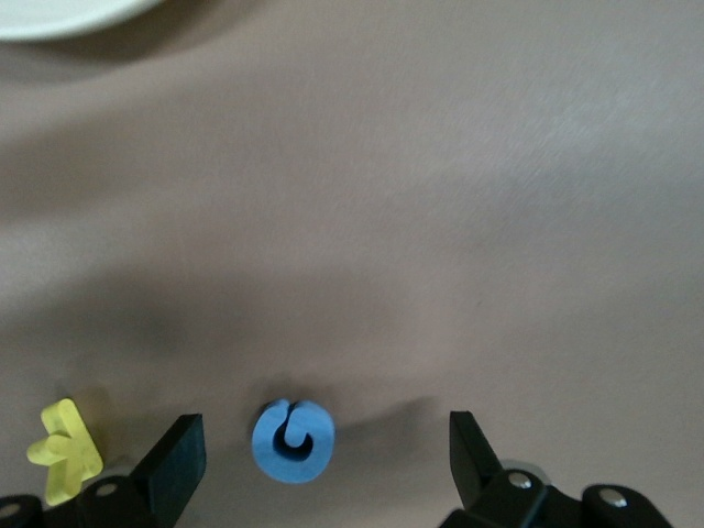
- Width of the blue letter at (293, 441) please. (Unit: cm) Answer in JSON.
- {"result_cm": 3.2}
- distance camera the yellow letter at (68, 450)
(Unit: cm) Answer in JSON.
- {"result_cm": 16.1}
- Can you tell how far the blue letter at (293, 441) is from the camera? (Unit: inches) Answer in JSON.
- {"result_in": 6.4}
